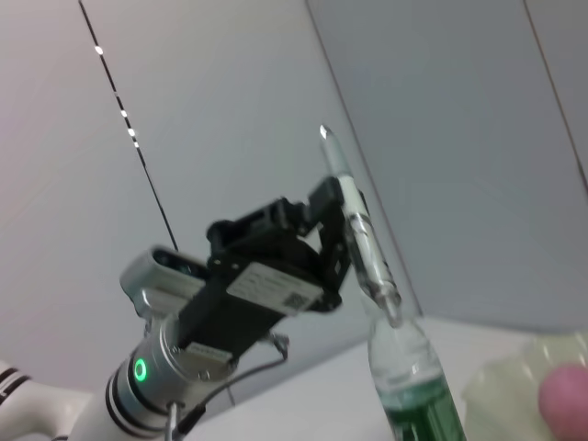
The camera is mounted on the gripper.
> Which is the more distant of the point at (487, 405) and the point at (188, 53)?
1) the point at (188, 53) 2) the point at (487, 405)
1)
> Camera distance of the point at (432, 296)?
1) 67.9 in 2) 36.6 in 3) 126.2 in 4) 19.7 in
2)
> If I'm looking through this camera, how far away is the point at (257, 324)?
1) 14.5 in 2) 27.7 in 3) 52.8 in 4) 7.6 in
1)
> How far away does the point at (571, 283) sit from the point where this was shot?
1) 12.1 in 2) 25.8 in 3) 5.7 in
2)
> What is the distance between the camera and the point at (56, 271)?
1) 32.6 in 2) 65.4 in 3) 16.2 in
1)
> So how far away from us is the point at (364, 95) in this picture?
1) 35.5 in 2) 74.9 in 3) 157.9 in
1)
